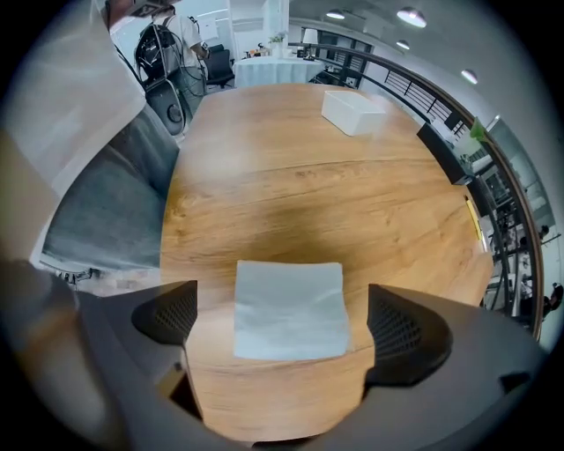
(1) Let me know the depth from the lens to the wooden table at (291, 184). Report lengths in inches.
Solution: 8.6 in.
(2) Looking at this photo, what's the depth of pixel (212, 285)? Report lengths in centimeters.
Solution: 16.0 cm.
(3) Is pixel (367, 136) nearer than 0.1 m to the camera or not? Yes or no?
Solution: No.
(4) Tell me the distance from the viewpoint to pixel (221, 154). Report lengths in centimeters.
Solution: 24.7 cm.
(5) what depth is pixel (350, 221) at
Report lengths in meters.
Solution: 0.194 m.
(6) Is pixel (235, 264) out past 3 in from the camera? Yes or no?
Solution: Yes.
